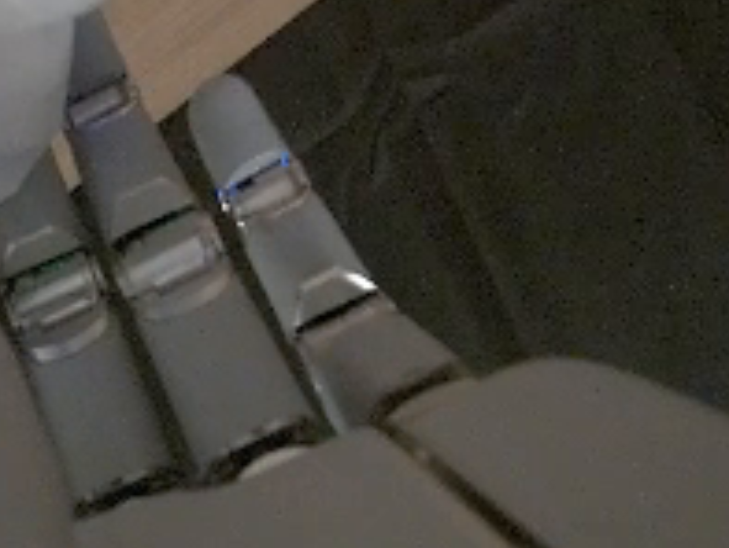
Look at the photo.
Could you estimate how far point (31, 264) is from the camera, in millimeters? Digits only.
120

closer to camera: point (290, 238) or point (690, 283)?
point (290, 238)

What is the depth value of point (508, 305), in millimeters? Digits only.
486

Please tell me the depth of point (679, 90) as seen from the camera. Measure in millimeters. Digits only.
461

